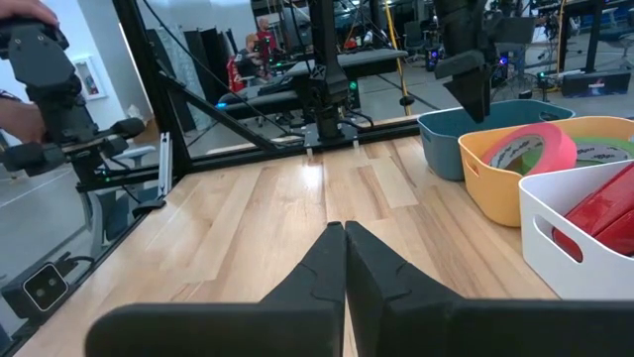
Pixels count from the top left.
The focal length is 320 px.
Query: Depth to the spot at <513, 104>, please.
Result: Estimated at 56.7 cm.
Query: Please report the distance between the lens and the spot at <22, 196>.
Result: 315.7 cm or so.
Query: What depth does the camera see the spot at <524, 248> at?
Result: 31.8 cm from the camera.
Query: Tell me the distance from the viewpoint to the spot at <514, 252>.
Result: It's roughly 33.6 cm from the lens.
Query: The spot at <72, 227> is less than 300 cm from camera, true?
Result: yep
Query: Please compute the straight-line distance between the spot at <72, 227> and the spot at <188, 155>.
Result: roughly 203.9 cm
